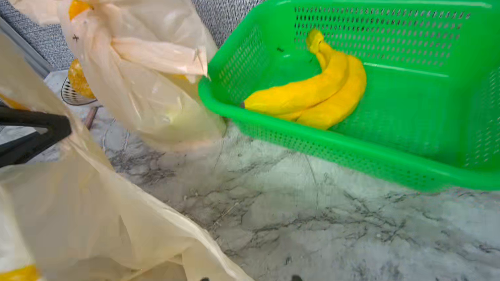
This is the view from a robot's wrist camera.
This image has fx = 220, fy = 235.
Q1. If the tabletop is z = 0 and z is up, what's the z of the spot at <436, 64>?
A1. 2.7 cm

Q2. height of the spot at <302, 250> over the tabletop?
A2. 0.0 cm

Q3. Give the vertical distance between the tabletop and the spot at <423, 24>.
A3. 7.6 cm

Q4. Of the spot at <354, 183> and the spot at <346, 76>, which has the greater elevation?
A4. The spot at <346, 76>

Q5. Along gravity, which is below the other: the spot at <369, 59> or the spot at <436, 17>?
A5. The spot at <369, 59>

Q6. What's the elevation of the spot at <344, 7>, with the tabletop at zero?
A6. 9.4 cm

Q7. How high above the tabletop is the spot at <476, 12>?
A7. 9.4 cm

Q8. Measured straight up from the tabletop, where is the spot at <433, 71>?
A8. 1.7 cm

